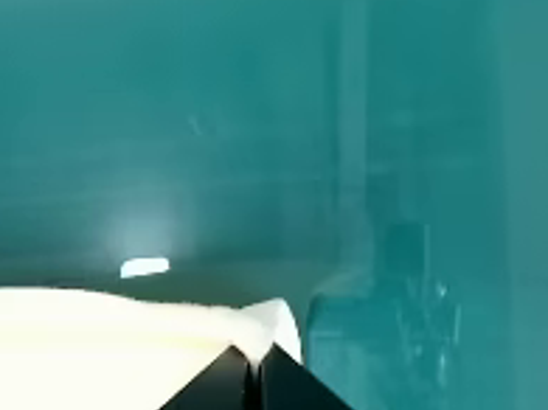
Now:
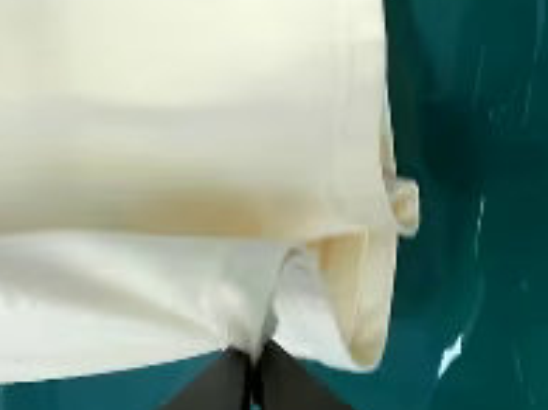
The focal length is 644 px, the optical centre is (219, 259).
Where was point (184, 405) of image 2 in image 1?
on the gripper
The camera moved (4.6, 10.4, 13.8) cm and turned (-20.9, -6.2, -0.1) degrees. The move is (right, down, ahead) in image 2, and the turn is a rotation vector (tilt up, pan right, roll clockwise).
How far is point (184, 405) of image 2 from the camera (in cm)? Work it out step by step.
Same point in image 1: it moves with the camera, so can't triangulate
Depth ~ 12.3 cm
